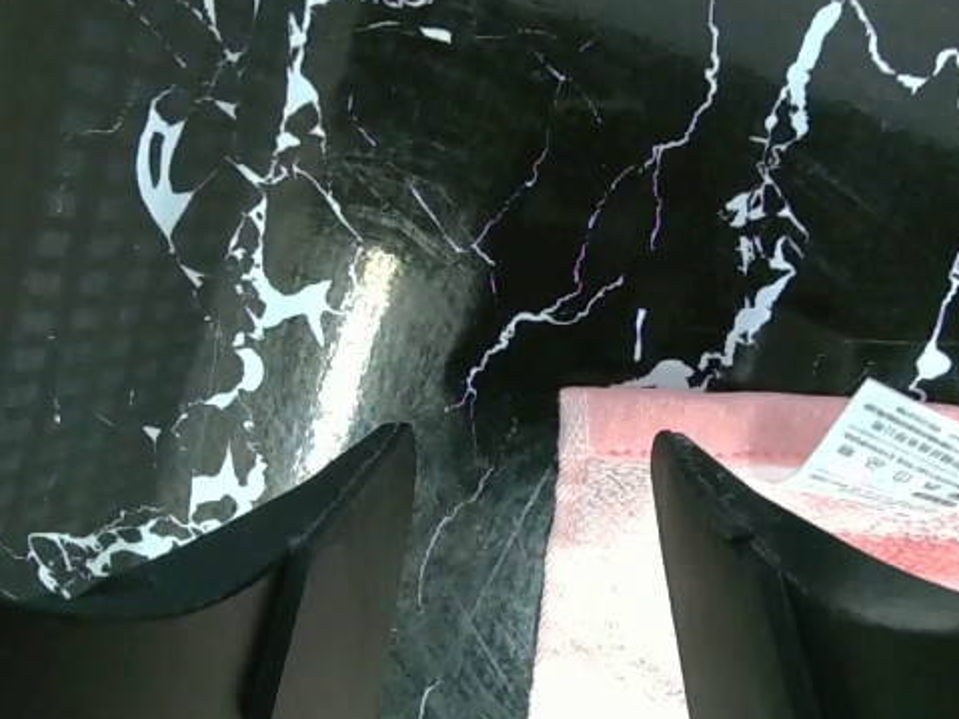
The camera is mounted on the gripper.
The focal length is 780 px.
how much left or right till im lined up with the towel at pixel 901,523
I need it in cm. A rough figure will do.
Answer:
Maybe 8 centimeters to the right.
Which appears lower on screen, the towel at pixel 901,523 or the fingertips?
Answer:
In the image, the towel at pixel 901,523 appears lower than the fingertips.
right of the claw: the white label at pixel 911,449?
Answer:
Yes
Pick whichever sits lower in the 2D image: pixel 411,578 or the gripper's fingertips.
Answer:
Pixel 411,578 is lower in the 2D image.
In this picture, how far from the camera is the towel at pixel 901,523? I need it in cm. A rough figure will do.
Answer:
The depth is 17 centimeters.
